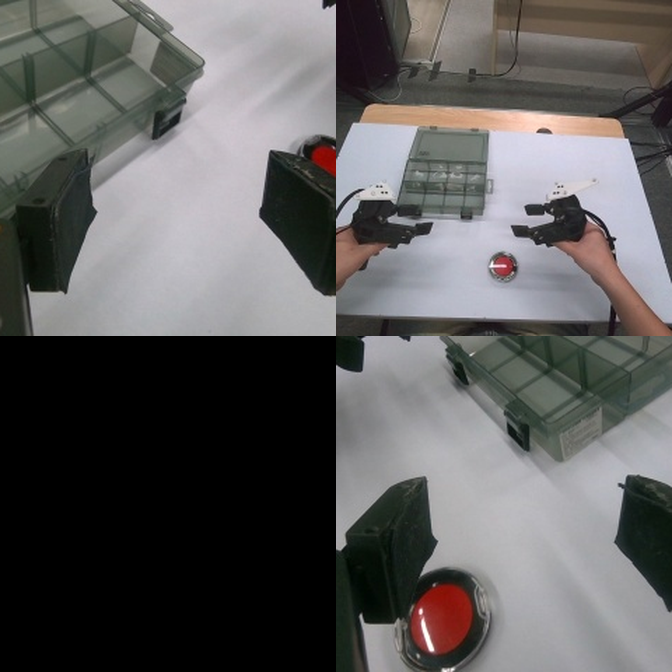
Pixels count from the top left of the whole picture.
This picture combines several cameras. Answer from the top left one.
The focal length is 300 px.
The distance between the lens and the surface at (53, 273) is 6.8 cm.
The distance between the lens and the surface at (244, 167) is 23.0 cm.
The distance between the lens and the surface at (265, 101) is 27.9 cm.
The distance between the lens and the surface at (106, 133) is 16.5 cm.
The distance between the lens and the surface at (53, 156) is 18.4 cm.
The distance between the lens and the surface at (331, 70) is 34.2 cm.
